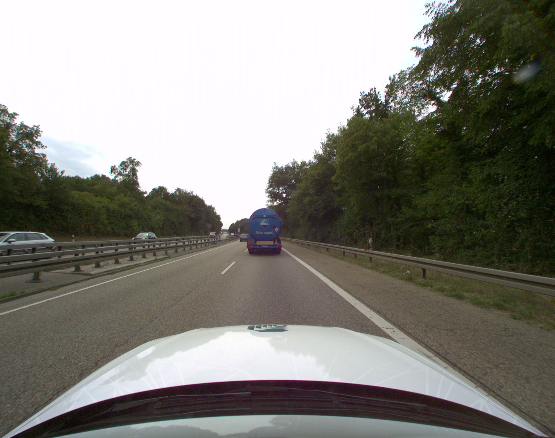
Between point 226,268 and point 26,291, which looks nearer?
point 26,291

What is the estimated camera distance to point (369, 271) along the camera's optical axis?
9.69 meters

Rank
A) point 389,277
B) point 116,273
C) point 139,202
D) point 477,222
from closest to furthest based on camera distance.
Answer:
point 389,277
point 116,273
point 477,222
point 139,202

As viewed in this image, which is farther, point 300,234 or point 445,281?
point 300,234

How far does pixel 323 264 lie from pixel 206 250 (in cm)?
1672

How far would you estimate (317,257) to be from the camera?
16.3m

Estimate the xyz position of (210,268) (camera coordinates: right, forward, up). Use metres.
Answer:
(-3.05, 10.70, -2.20)

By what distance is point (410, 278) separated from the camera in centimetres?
786

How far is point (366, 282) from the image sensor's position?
7.47 m

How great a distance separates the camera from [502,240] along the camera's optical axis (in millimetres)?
9201

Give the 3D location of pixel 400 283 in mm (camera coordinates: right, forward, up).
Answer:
(3602, 7291, -1884)

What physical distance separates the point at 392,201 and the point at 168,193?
74466 mm

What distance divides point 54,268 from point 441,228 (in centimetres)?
1546

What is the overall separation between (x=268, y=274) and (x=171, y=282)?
134 inches

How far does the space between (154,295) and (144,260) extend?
28.3 ft

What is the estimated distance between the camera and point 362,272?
951 centimetres

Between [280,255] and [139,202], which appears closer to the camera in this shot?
[280,255]

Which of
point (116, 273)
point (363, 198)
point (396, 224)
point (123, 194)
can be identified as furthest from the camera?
point (123, 194)

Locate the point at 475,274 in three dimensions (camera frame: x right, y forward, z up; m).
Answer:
(4.69, 6.00, -1.31)

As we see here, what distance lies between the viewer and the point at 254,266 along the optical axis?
11.4 m

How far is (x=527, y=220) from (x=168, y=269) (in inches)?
525

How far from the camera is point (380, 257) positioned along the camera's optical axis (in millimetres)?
10746

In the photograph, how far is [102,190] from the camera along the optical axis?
220 feet
